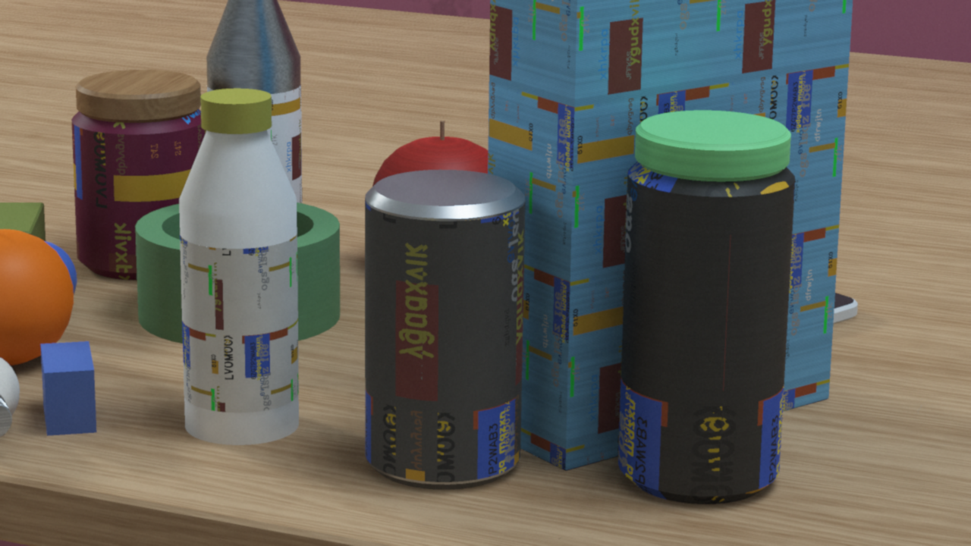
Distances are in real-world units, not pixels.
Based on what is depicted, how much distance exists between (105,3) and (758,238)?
1179mm

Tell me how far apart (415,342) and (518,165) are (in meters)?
0.090

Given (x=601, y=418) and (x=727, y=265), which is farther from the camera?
(x=601, y=418)

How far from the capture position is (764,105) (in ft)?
3.292

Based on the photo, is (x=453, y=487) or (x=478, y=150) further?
(x=478, y=150)

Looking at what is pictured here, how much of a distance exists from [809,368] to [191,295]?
28.3 centimetres

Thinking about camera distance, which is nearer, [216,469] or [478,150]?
[216,469]

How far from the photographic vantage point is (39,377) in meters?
1.090

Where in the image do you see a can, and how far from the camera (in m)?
(444, 327), 0.940 m

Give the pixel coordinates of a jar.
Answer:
(705, 305)

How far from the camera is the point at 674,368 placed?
93.4 cm

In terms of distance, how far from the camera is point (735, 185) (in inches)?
35.93

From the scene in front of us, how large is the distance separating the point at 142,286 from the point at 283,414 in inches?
6.62

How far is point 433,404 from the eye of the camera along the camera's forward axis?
950mm

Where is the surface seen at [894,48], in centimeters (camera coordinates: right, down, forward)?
(32.1, -17.6, 182.4)

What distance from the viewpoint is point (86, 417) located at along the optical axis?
101.9 cm

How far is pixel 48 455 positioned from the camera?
3.269 ft

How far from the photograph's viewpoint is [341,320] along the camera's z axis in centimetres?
117.7

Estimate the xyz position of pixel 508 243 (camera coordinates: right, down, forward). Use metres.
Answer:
(0.009, -0.012, 0.943)
